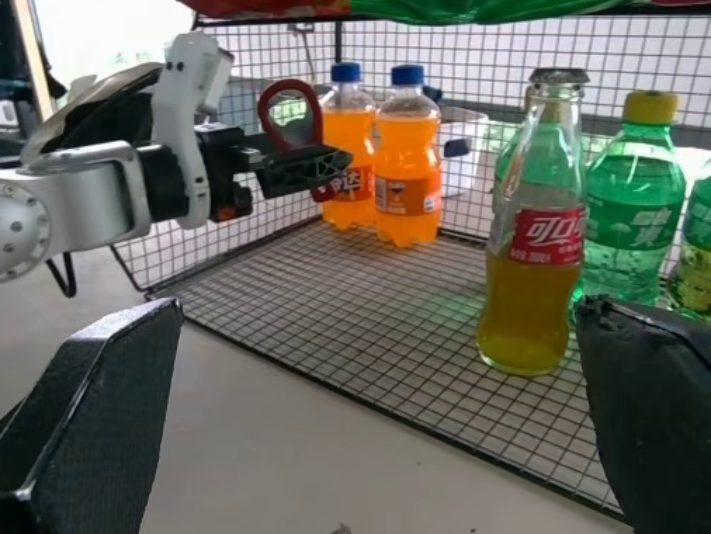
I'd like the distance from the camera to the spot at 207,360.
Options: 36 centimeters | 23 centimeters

36 centimeters

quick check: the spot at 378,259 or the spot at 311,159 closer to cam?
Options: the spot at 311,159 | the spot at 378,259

the spot at 311,159

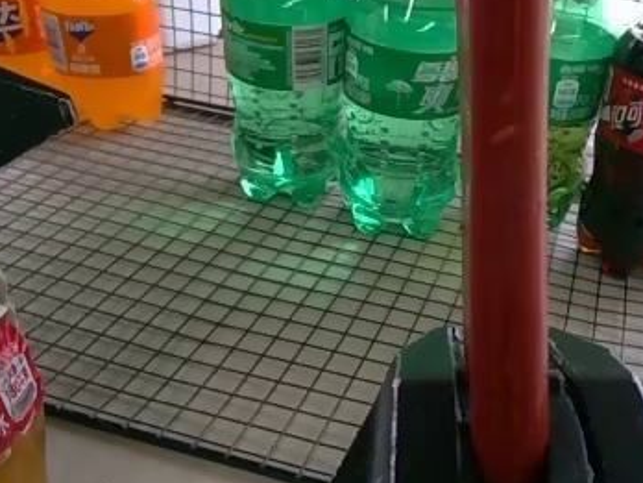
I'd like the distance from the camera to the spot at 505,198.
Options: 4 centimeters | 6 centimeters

6 centimeters

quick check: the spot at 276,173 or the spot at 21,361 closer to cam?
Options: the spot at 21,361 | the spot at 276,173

the spot at 21,361

